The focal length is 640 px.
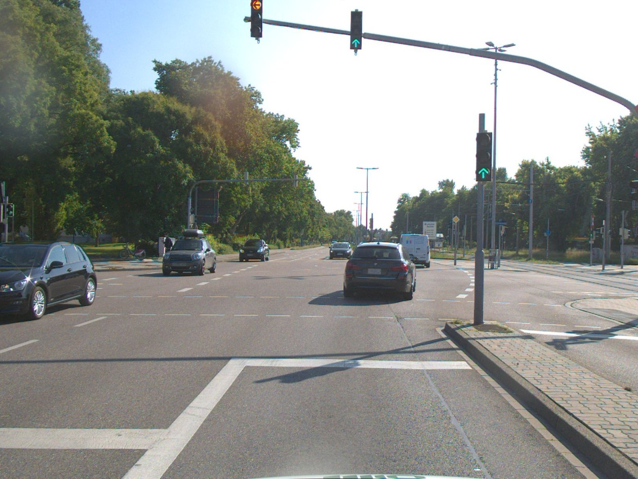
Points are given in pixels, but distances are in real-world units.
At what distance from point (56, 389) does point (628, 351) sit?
7778mm

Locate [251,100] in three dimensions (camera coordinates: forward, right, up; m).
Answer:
(57.45, -5.99, 11.75)

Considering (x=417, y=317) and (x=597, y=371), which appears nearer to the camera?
(x=597, y=371)

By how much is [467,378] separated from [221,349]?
3502mm

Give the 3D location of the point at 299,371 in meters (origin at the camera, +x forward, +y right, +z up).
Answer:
(7.48, -0.22, -1.46)

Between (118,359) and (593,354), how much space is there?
6406 millimetres

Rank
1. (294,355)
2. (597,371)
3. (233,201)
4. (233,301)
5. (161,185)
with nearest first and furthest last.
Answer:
1. (597,371)
2. (294,355)
3. (233,301)
4. (161,185)
5. (233,201)

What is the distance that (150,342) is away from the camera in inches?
379

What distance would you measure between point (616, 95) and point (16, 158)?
3960cm

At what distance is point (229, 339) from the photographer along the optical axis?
984 centimetres

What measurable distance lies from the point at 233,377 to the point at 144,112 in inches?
1645

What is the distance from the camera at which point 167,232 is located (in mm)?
48423

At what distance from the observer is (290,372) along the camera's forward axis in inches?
295

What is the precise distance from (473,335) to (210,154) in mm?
39463

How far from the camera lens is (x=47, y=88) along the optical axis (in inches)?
1509

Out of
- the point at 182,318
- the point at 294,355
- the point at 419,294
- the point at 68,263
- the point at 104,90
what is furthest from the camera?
the point at 104,90

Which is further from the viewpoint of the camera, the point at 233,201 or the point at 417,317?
the point at 233,201

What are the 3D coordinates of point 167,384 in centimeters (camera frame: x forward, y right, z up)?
(684, -159, -145)

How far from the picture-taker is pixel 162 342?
9609 millimetres

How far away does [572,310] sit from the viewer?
15554 mm

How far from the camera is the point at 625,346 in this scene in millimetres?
9907

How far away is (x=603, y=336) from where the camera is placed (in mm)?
11091

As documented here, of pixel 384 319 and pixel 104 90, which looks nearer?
pixel 384 319
